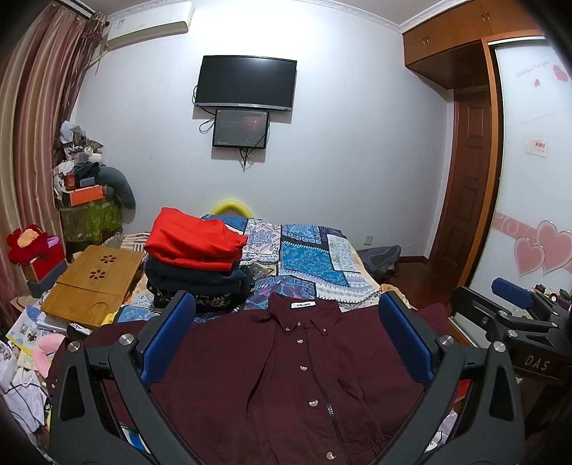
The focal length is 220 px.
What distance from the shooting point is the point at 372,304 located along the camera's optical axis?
1.877 feet

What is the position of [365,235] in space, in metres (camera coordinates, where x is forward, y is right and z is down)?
(1.997, 0.756, 0.043)

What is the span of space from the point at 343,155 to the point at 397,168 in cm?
57.8

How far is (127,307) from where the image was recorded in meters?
0.421

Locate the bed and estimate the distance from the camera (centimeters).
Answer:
(314,258), 91.6 centimeters

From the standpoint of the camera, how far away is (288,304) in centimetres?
55.9

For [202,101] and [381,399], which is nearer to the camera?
[381,399]

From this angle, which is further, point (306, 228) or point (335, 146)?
point (335, 146)

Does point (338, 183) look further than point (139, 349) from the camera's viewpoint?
Yes

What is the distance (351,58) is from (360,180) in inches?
43.87

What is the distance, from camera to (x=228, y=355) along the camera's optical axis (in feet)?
1.147

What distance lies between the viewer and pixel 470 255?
1003mm

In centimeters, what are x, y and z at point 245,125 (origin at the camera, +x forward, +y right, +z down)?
(143.7, -29.8, -76.4)

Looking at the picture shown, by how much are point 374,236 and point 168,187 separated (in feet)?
6.225

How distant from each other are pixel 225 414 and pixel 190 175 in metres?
1.654

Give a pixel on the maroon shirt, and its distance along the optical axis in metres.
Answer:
(286, 376), 0.306 metres

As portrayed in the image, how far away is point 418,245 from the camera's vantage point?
2.164m

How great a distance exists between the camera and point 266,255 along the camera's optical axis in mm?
868

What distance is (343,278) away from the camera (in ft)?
2.668
